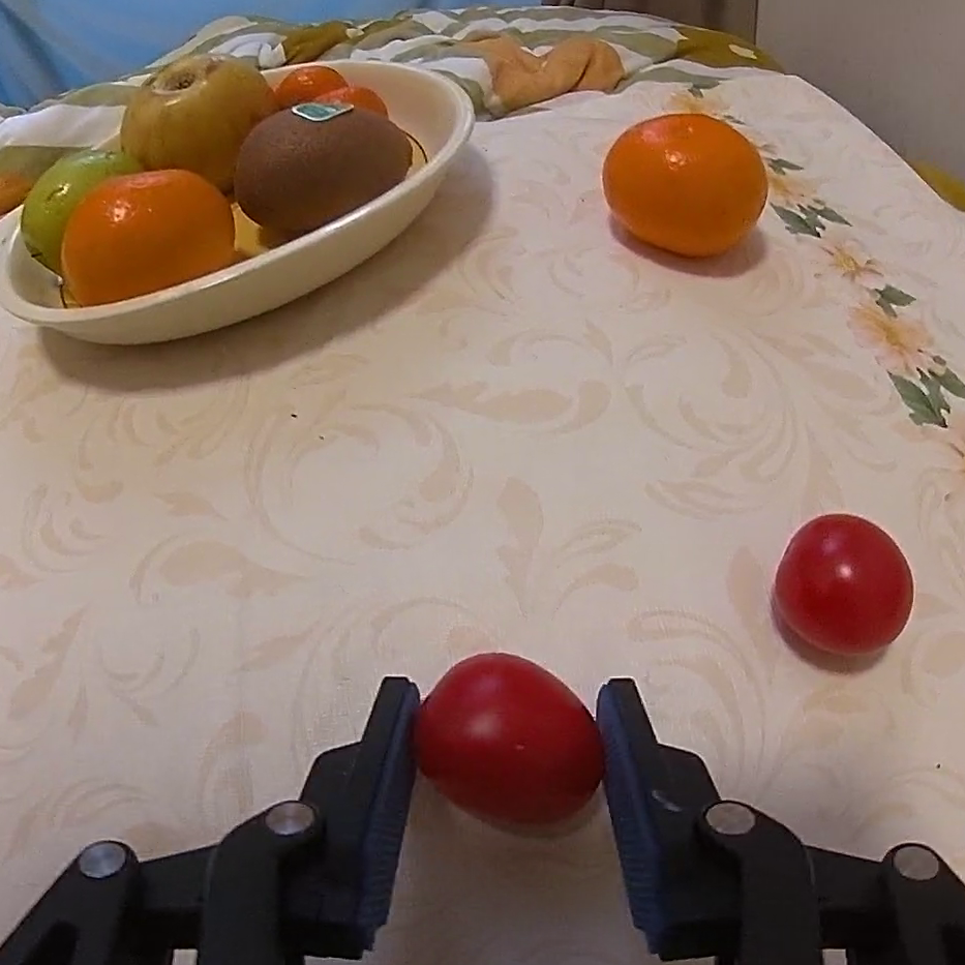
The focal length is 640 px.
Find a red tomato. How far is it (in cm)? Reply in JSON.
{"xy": [505, 740], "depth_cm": 10.5}
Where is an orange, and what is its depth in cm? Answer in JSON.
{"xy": [684, 180], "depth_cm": 17.7}
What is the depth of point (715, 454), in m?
0.162
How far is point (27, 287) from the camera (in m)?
0.178
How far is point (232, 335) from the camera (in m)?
0.188
